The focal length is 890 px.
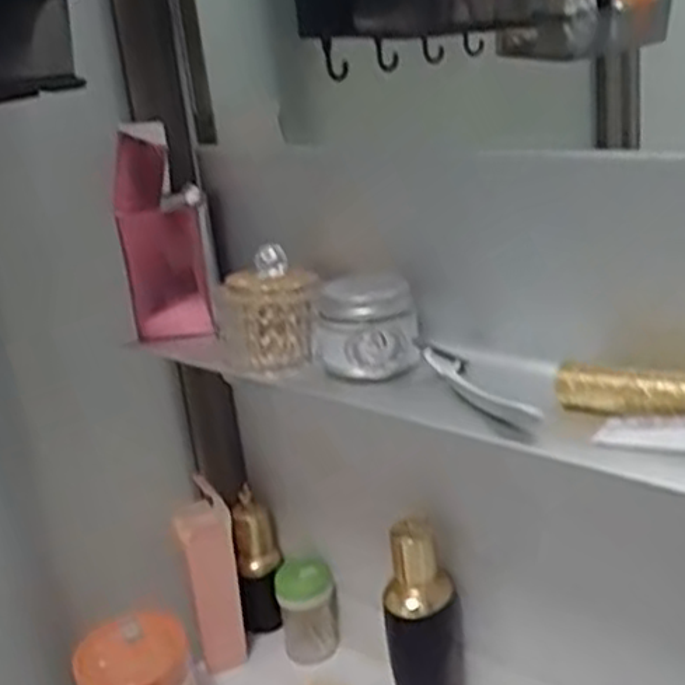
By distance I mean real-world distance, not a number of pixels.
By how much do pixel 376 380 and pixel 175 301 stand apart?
22.0cm

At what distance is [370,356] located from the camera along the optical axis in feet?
1.77

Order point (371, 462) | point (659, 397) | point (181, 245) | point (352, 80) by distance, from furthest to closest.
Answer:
1. point (352, 80)
2. point (371, 462)
3. point (181, 245)
4. point (659, 397)

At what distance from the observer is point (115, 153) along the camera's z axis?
0.63 metres

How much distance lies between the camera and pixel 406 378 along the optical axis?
0.55 metres

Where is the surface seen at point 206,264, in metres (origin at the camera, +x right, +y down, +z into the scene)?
(-0.104, -0.060, 0.687)

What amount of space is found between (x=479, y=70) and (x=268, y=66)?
10.24 inches

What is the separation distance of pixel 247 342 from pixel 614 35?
666mm

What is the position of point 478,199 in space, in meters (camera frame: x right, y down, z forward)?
(0.080, -0.084, 0.518)

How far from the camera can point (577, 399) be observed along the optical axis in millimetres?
473

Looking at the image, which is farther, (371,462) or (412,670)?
(371,462)

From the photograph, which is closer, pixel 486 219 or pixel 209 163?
pixel 486 219

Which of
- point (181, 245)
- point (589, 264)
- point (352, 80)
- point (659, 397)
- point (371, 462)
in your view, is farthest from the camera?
point (352, 80)

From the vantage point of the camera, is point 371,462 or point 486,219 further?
point 371,462

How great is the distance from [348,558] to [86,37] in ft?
1.56

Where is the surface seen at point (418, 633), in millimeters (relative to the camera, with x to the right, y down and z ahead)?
(58, 221, 679)

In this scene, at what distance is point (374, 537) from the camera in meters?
0.78

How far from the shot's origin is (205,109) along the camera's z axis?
2.304ft

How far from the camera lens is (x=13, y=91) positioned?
1.558 feet

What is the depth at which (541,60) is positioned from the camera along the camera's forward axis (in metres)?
1.02

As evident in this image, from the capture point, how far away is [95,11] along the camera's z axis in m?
0.55

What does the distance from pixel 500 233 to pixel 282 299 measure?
5.88 inches

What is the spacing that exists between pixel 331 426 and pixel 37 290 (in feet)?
0.83
